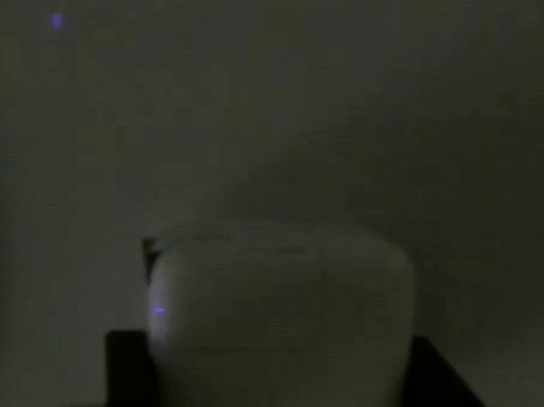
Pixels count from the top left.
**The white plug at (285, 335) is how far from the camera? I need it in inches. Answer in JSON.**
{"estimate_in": 5.9}

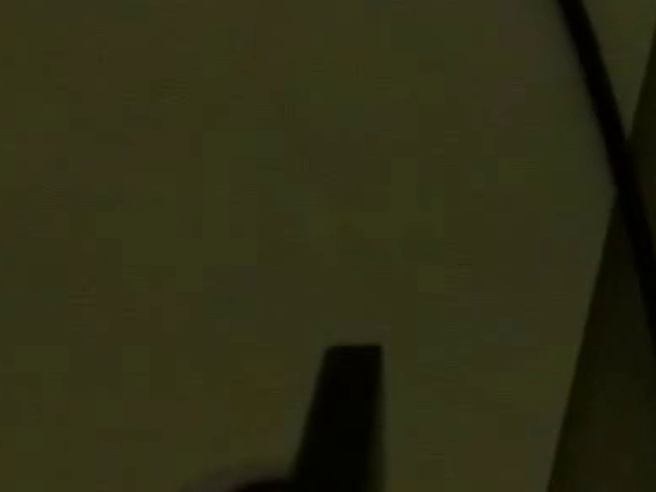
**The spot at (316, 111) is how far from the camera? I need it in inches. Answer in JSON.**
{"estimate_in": 8.4}

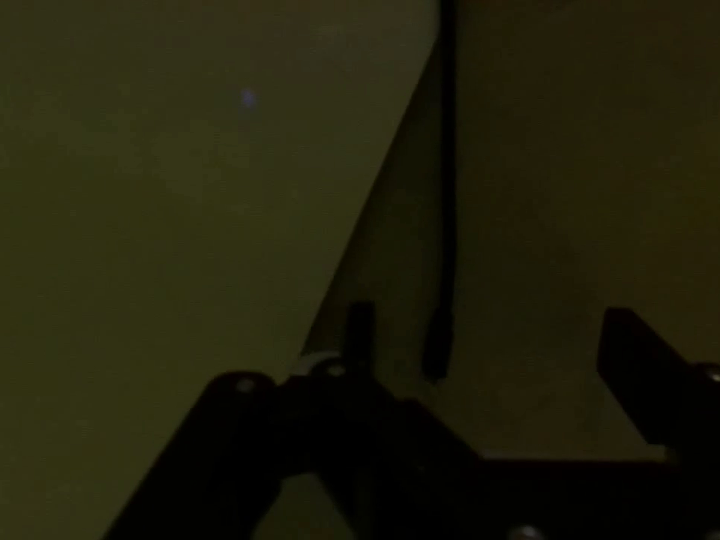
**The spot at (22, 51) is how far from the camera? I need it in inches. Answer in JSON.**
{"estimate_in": 5.5}

